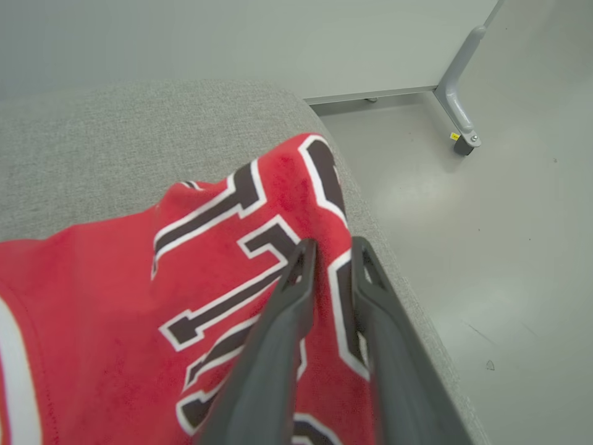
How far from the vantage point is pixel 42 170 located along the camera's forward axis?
0.179 metres

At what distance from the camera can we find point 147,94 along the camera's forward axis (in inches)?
8.70

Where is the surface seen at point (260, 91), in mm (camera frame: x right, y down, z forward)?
(-29, -107, 249)

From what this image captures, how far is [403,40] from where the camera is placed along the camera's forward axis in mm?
623

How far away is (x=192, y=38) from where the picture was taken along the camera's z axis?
501 millimetres

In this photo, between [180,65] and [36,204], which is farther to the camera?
[180,65]

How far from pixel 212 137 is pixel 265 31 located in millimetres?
411

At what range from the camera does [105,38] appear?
0.464 m

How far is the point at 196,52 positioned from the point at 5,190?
1.467 ft

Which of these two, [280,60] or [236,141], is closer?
[236,141]

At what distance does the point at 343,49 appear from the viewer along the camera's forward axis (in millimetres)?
603

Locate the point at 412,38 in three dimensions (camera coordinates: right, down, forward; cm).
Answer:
(24.8, -39.6, 62.3)

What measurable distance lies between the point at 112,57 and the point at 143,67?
0.046m

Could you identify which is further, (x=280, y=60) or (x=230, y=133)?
(x=280, y=60)

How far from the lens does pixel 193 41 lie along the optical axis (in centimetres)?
50.5

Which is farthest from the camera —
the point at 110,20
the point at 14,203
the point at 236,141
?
the point at 110,20

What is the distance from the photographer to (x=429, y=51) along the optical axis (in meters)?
0.675

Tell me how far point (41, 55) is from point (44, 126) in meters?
0.390

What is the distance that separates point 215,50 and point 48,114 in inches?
15.95

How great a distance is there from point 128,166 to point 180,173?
0.098 feet

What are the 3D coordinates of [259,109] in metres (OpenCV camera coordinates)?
(-0.028, -0.088, 0.238)

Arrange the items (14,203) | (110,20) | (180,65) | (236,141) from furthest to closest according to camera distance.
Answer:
(180,65) → (110,20) → (236,141) → (14,203)

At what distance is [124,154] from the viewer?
0.195m
